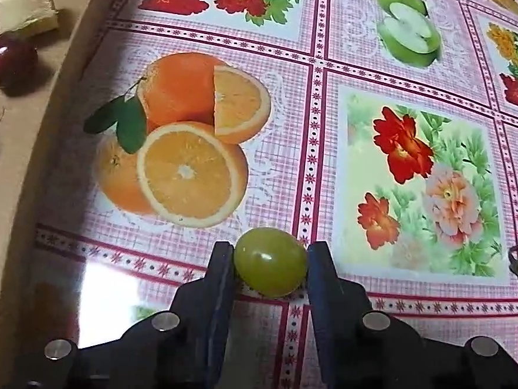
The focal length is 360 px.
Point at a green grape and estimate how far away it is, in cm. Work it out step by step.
Pixel: (270, 270)
Endpoints: (270, 227), (270, 298)
Size in pixels = 298 - 227 = 71 px
True size ≈ 2.4 cm
Distance = focal length * true size / size in pixels = 360 * 2.4 / 71 = 12.2 cm
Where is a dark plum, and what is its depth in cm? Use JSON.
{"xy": [10, 61], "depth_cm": 13.0}
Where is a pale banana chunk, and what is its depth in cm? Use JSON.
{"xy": [28, 4], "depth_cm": 14.2}
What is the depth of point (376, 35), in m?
0.209
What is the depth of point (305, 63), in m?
0.187
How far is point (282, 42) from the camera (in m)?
0.192
